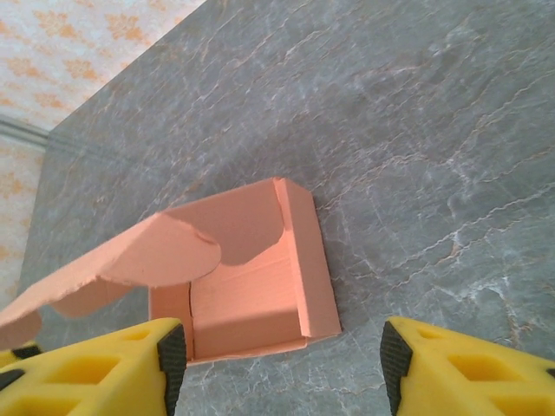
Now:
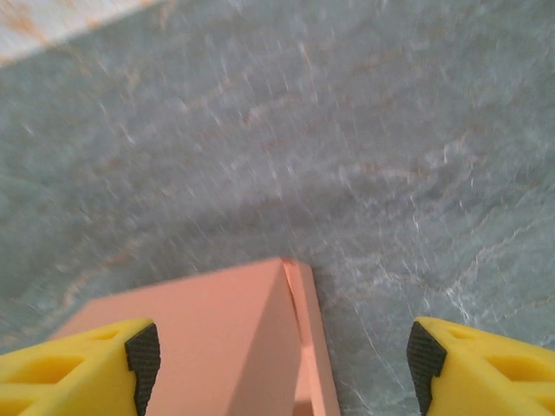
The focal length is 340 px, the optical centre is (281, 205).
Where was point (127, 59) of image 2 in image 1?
[200, 39]
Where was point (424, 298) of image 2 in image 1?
[426, 171]
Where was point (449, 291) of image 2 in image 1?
[450, 160]
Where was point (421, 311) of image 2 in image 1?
[424, 183]
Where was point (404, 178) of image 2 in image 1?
[410, 72]
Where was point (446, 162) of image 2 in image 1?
[448, 47]
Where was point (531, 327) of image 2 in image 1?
[530, 178]
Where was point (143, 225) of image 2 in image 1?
[209, 158]
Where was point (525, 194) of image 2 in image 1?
[527, 56]
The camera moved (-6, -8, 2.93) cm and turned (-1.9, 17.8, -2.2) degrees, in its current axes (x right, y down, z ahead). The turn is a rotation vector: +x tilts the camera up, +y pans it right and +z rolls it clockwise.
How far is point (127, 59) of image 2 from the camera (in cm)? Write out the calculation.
Same point in image 1: (200, 39)
Lens distortion: small
Corrected for the turn = (200, 39) rotated by (1.9, -17.8, 2.2) degrees = (80, -5)
Parallax in y = -5 - 59 = -64 px
Pixels from centre = -5 - 205 = -210 px
Depth = (focal length * move down - pixels from centre * move ahead) / parallax = (340 * (-8) - (-210) * 2.93) / (-64) = (-2720 - (-615.3)) / (-64) = -2104.7 / (-64) = 32.9 cm
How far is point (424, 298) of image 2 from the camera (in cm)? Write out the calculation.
Same point in image 1: (426, 171)
Lens distortion: small
Corrected for the turn = (426, 171) rotated by (1.9, -17.8, 2.2) degrees = (314, 166)
Parallax in y = 166 - 298 = -132 px
Pixels from centre = 166 - 205 = -39 px
Depth = (focal length * move down - pixels from centre * move ahead) / parallax = (340 * (-8) - (-39) * 2.93) / (-132) = (-2720 - (-114.27)) / (-132) = -2605.73 / (-132) = 19.7 cm
